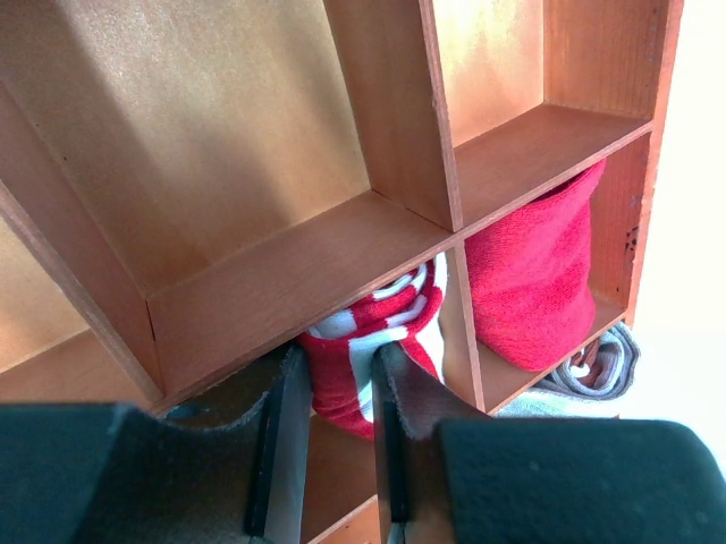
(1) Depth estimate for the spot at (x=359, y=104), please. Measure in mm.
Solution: Approx. 131 mm
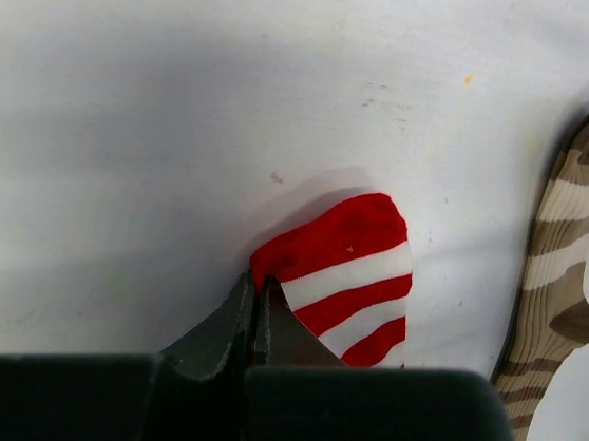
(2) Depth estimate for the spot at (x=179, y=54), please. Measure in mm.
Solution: Approx. 119 mm
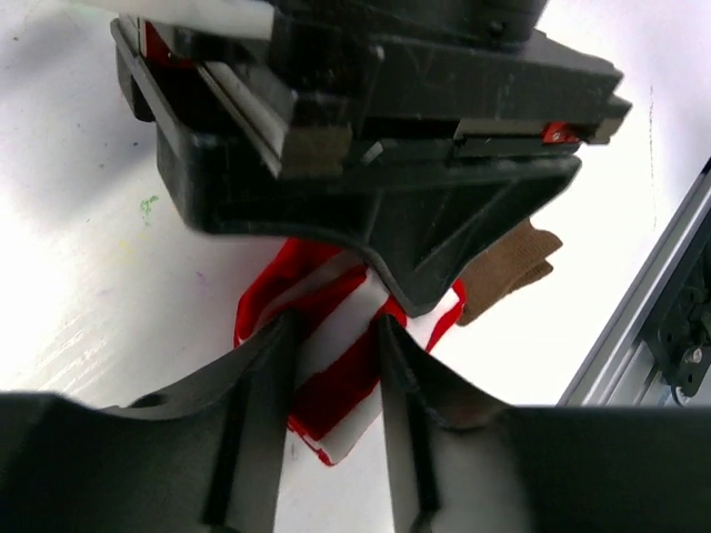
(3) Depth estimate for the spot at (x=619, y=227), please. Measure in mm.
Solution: Approx. 280 mm
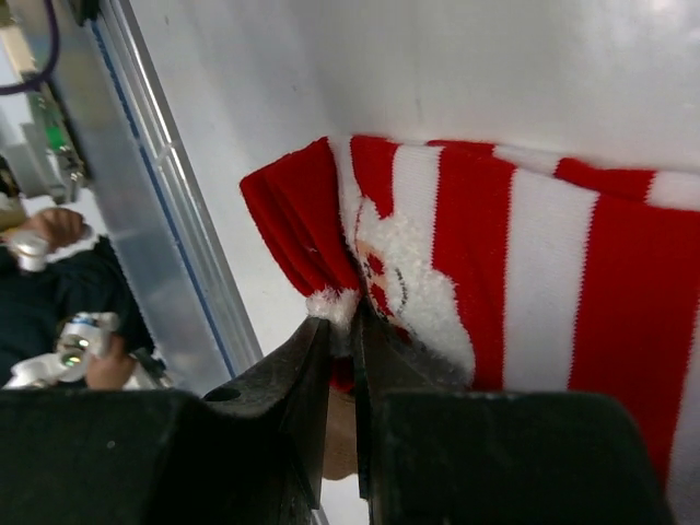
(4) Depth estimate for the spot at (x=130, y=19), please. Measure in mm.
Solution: Approx. 249 mm
